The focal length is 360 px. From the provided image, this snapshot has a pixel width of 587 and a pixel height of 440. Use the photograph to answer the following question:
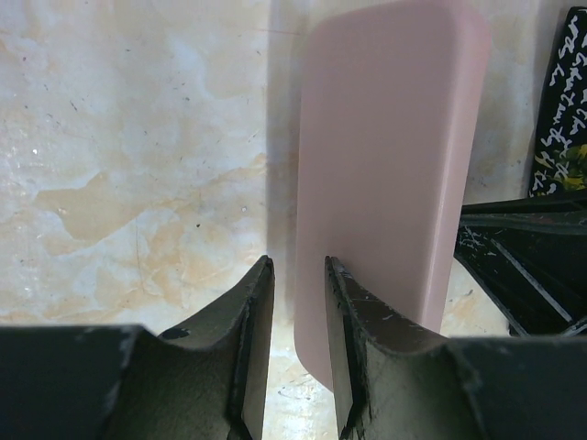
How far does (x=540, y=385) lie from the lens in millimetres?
31

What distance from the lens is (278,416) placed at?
0.226 meters

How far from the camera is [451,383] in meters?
0.033

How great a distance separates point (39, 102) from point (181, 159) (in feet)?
0.190

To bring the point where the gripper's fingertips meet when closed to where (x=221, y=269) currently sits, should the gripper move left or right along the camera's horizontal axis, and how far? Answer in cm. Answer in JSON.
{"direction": "left", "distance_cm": 4.1}

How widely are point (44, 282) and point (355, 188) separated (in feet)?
0.480

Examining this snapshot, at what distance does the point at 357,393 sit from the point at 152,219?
13.2 centimetres

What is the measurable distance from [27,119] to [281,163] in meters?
0.107

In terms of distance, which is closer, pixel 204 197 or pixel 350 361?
pixel 350 361

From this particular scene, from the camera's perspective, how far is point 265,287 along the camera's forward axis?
0.113 metres

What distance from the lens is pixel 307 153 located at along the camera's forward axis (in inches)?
6.07

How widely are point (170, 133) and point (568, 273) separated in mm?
183

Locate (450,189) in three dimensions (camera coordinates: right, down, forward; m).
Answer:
(0.047, -0.010, 0.109)

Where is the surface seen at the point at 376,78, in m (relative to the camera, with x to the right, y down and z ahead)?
(0.026, -0.047, 0.118)

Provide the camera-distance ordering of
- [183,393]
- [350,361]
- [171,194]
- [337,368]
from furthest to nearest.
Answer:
[171,194]
[337,368]
[350,361]
[183,393]

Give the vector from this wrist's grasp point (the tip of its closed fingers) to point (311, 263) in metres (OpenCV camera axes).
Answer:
(0.005, 0.000, 0.014)

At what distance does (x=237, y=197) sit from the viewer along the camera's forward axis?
0.176 meters

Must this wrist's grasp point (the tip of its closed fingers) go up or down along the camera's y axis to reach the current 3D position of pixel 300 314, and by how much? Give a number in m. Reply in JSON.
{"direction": "down", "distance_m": 0.028}

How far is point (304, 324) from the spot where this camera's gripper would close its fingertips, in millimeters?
43

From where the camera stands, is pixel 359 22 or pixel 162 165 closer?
pixel 359 22

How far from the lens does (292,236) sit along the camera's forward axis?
0.626ft

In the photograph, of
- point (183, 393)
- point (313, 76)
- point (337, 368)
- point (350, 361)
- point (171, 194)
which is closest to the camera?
point (183, 393)

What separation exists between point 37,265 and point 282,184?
4.65 inches

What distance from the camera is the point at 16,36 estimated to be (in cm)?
13.4

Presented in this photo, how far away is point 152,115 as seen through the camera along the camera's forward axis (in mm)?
155

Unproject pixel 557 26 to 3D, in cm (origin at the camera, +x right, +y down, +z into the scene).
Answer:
(14.5, -10.9, 19.8)

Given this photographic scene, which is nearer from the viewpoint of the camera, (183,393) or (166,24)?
(183,393)
